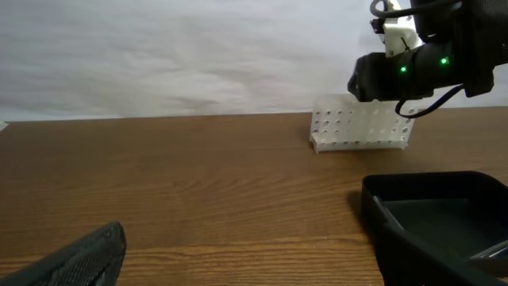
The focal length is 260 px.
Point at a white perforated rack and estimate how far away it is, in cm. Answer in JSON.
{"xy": [353, 125], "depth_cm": 46.7}
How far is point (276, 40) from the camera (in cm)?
55.9
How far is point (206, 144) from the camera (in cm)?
50.6
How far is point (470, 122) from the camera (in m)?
0.599
